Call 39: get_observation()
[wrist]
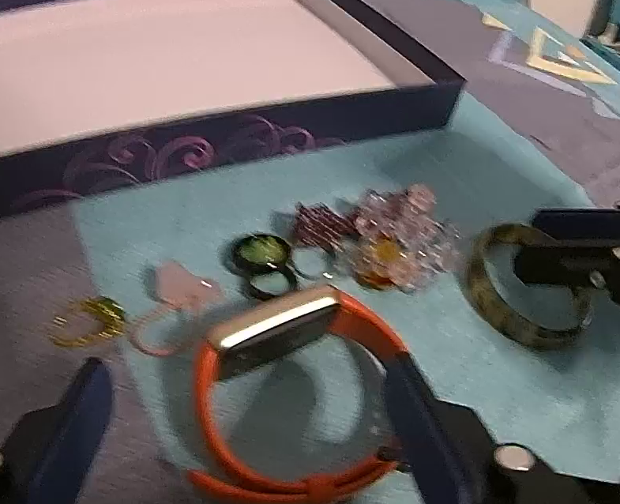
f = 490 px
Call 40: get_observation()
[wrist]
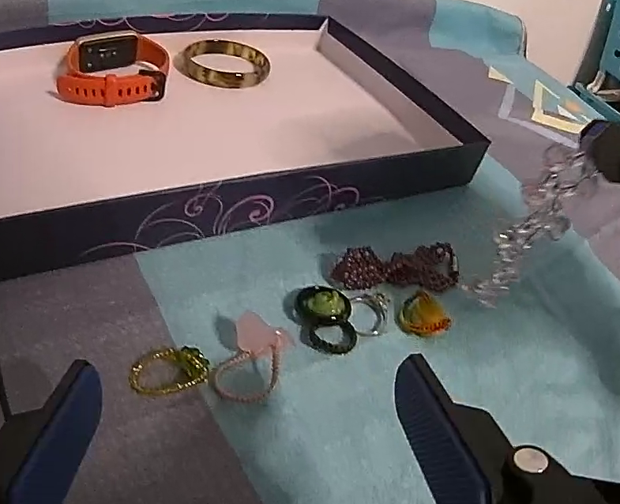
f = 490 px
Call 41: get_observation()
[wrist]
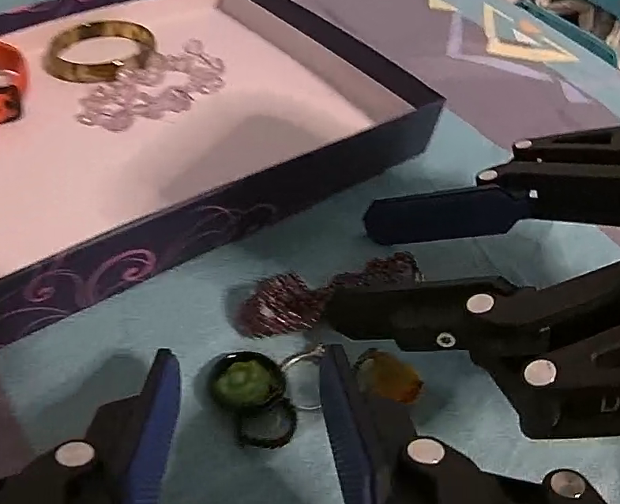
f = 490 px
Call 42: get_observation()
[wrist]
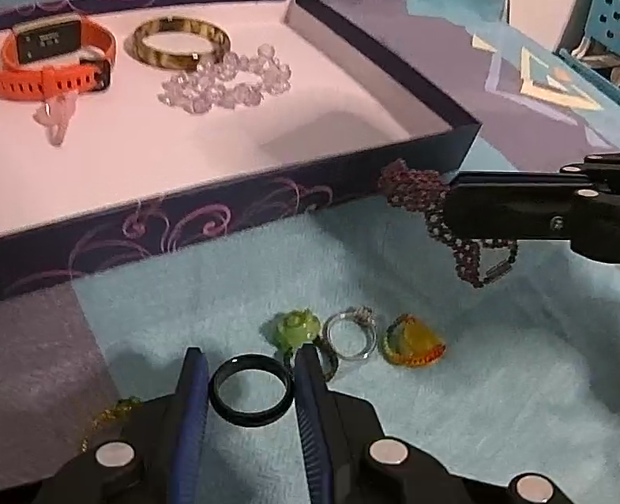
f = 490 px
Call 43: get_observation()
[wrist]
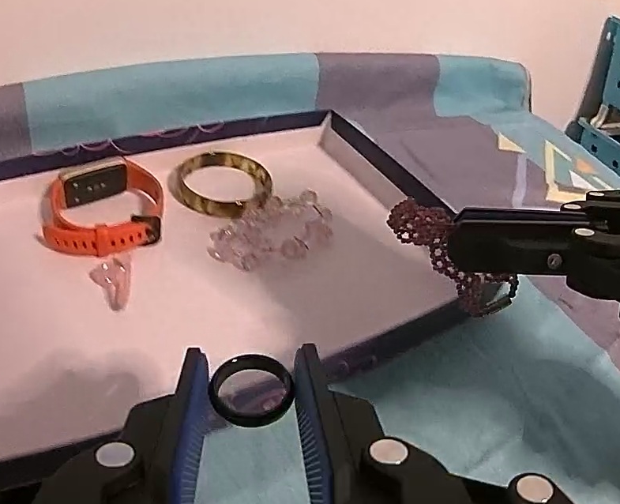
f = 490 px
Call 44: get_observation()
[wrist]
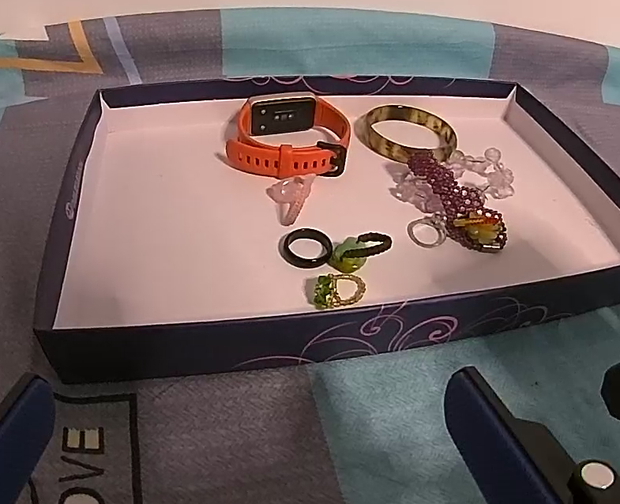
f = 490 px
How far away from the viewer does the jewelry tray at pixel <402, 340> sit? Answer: The estimated depth of the jewelry tray at pixel <402, 340> from the camera is 0.179 metres.
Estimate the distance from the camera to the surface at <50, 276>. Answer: The depth of the surface at <50, 276> is 0.158 metres.
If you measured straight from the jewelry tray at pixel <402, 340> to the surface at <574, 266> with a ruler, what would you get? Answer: From the jewelry tray at pixel <402, 340> to the surface at <574, 266> it is 0.121 metres.
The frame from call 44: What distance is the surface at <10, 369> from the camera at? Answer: Measured from the camera, the surface at <10, 369> is 0.155 metres away.
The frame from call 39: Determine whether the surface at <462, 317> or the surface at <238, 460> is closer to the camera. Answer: For the surface at <462, 317> versus the surface at <238, 460>, closer to the camera is the surface at <238, 460>.
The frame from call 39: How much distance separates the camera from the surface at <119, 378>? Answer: Measured from the camera, the surface at <119, 378> is 0.136 metres away.
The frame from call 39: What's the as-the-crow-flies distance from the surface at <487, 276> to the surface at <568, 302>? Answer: Taking depth into account, the surface at <487, 276> and the surface at <568, 302> are 0.047 metres apart.
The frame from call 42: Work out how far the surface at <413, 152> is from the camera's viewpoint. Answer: In camera coordinates, the surface at <413, 152> has a depth of 0.217 metres.
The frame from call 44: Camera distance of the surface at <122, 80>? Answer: The distance between the lens and the surface at <122, 80> is 0.358 metres.
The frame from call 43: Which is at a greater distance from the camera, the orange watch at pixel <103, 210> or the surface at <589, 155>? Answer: Seen from the camera, of the orange watch at pixel <103, 210> and the surface at <589, 155> the further one is the surface at <589, 155>.
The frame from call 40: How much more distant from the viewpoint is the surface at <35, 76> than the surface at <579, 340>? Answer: The surface at <35, 76> sits deeper in the scene than the surface at <579, 340>, by 0.041 metres.
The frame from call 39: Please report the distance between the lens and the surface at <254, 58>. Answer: Along the camera's viewing axis, the surface at <254, 58> is 0.276 metres out.
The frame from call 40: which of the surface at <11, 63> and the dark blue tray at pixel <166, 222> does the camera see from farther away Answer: Of the two, the surface at <11, 63> and the dark blue tray at pixel <166, 222>, the farther is the surface at <11, 63>.
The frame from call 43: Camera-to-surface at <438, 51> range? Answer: In camera coordinates, the surface at <438, 51> has a depth of 0.520 metres.
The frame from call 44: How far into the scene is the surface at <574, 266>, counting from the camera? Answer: The camera's distance to the surface at <574, 266> comes out to 0.231 metres.
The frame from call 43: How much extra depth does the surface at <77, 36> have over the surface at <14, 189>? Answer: The depth of the surface at <77, 36> exceeds that of the surface at <14, 189> by 0.048 metres.
